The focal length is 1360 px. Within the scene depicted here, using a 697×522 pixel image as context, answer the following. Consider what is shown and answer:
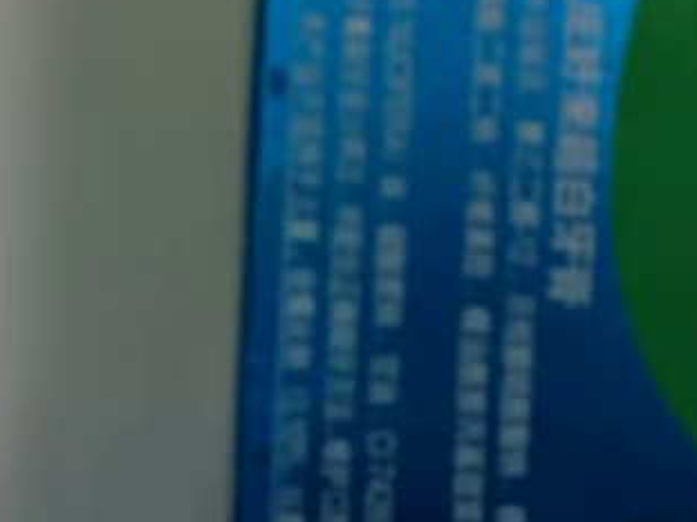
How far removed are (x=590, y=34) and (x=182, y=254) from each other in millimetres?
66

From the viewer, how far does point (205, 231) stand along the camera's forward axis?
168mm

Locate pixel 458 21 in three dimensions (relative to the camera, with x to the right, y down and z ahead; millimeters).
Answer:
(10, -21, 120)

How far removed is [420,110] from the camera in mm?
120

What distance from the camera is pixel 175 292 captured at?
0.168 metres

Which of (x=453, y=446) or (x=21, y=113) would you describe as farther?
(x=21, y=113)

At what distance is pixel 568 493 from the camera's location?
4.77 inches

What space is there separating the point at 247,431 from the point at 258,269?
0.014 meters

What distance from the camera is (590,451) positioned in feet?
0.398

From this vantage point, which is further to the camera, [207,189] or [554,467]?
[207,189]

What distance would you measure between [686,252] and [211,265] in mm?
66

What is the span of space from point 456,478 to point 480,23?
4.0 cm

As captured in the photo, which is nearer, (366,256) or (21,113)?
(366,256)

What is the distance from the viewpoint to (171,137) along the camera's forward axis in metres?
0.167

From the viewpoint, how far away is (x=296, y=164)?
12.0 centimetres

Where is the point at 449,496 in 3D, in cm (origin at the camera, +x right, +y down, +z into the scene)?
(0.9, 2.1, 12.1)

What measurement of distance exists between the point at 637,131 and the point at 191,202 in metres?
0.065

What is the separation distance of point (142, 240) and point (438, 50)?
61mm

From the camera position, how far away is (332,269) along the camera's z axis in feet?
0.395

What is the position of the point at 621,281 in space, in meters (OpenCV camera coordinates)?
(0.024, 0.002, 0.121)

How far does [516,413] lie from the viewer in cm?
12.1
